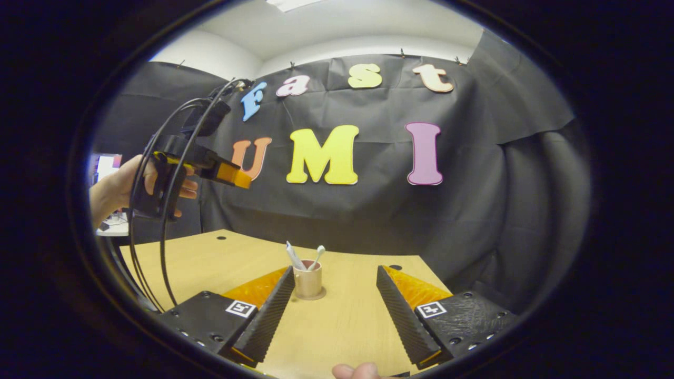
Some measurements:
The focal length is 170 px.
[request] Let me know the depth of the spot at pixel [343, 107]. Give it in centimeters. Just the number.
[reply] 77.5
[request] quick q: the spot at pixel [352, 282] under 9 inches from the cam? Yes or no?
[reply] No.
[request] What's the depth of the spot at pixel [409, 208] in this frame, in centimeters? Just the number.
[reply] 65.9
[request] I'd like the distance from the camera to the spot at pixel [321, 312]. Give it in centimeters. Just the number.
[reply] 31.5
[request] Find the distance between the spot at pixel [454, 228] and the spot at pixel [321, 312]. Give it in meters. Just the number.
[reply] 0.639
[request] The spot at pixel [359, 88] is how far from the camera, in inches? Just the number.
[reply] 29.8
